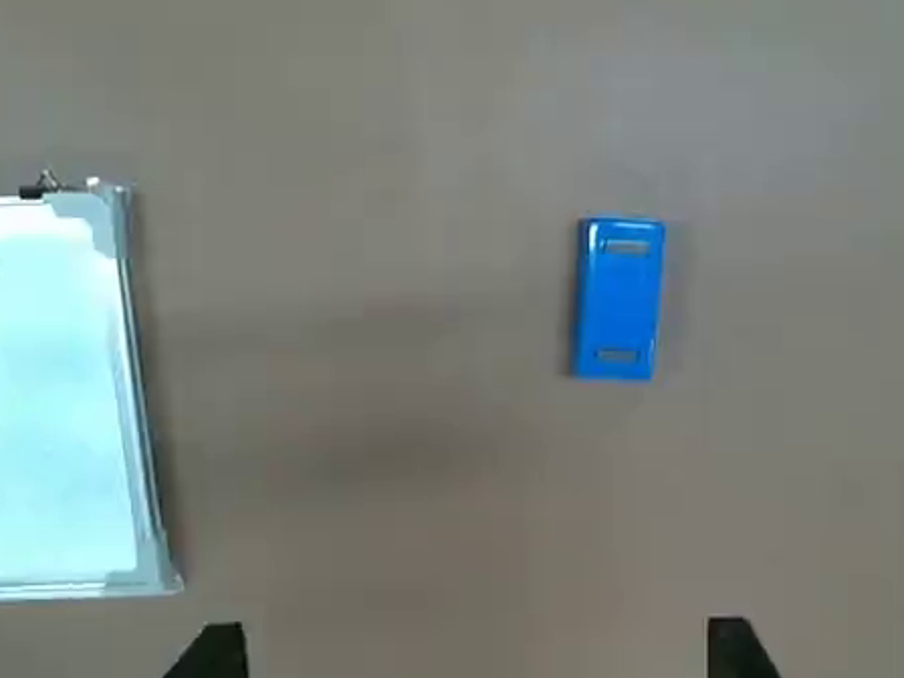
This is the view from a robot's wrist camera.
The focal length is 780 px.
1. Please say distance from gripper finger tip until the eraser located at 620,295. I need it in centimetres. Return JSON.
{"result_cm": 38.1}
